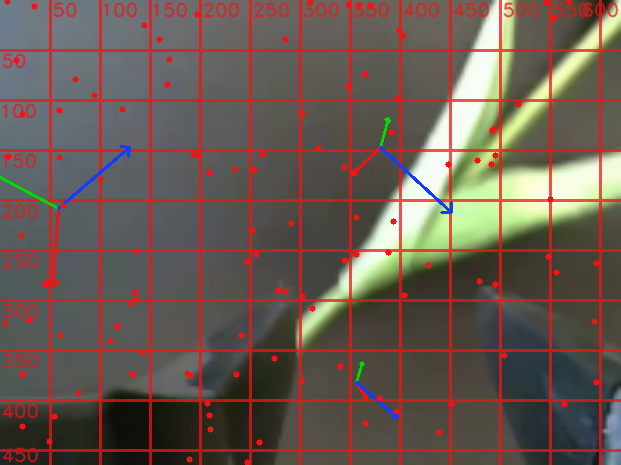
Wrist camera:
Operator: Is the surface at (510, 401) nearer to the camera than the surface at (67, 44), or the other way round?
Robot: The surface at (510, 401).
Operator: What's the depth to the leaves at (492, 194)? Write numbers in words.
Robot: One hundred eighteen millimetres.
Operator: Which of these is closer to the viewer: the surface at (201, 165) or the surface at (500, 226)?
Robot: The surface at (500, 226).
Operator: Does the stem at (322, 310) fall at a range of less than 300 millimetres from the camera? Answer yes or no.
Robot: Yes.
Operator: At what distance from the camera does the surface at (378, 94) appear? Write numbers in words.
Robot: One hundred thirty-two millimetres.
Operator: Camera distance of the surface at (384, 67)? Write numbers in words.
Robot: One hundred thirty millimetres.
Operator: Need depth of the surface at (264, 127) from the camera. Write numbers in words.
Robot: One hundred forty-two millimetres.
